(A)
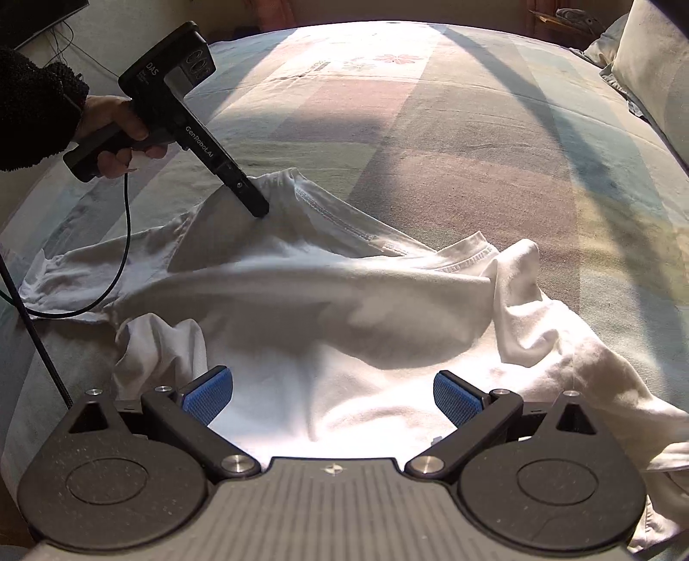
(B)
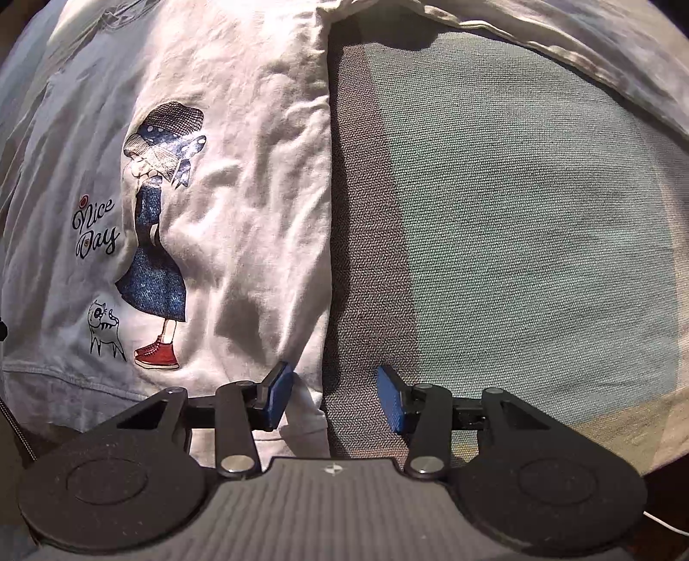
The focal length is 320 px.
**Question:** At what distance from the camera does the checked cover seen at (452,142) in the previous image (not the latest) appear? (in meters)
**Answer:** 0.34 m

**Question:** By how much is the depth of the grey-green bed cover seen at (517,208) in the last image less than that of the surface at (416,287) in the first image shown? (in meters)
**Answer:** 0.09 m

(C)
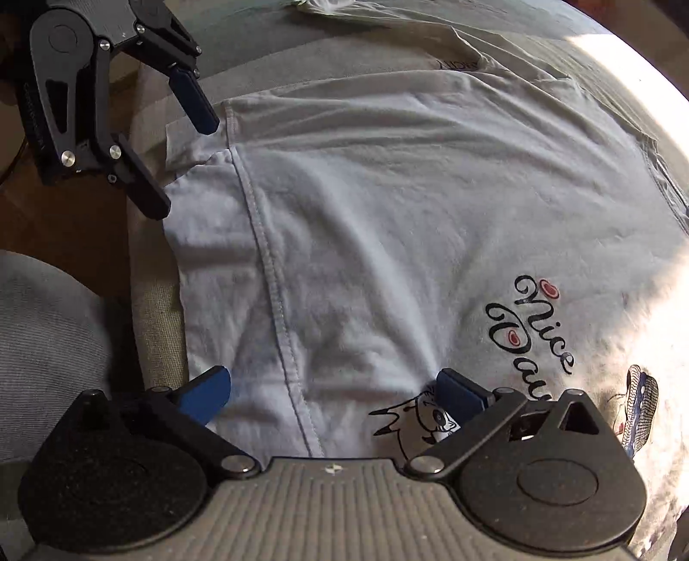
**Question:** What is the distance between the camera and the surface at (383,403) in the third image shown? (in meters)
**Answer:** 0.15 m

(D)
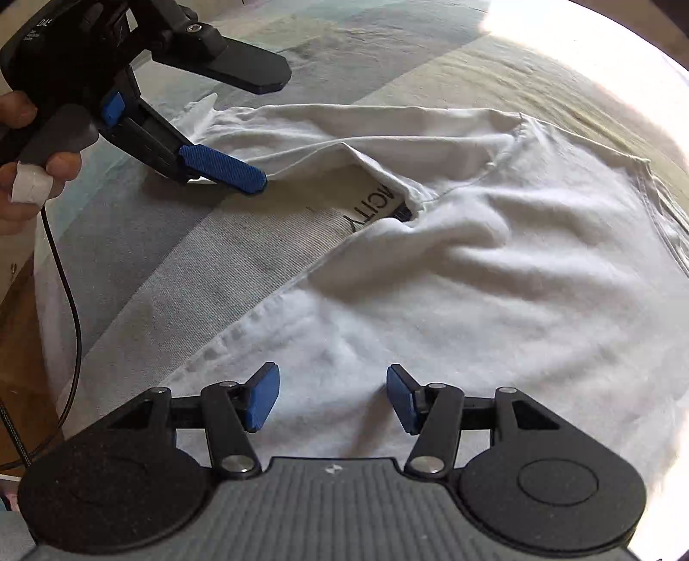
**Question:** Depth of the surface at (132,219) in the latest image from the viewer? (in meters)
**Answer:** 0.29 m

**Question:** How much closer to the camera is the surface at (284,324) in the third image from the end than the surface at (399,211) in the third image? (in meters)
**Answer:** 0.03 m

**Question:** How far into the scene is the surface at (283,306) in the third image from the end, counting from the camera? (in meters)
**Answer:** 0.16 m

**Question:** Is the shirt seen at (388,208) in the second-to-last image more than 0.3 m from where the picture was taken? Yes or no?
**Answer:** no

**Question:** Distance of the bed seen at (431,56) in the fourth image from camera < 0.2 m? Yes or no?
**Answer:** no

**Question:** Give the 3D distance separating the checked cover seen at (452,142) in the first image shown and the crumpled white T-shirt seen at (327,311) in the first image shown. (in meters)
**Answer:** 0.27 m

